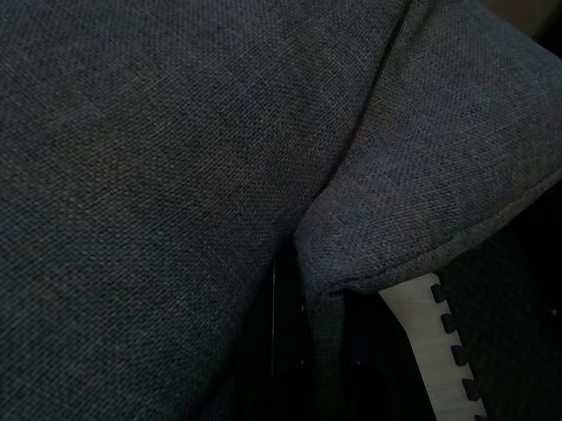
I'd like the distance from the camera to the spot at [362, 181]. [cm]
Answer: The camera is 7.7 cm from the spot at [362, 181].
Depth order question: does the spot at [153, 324] come after the spot at [512, 102] going away from the camera?
Answer: no
What's the distance from my viewpoint to the spot at [208, 271] (cm)?
Answer: Looks like 6.7 cm.
Estimate how far from the lens the spot at [74, 240] is. [cm]
Answer: I'd say 6.0 cm.
please estimate depth for the spot at [357, 200]
[cm]
Answer: 7.3 cm, roughly.
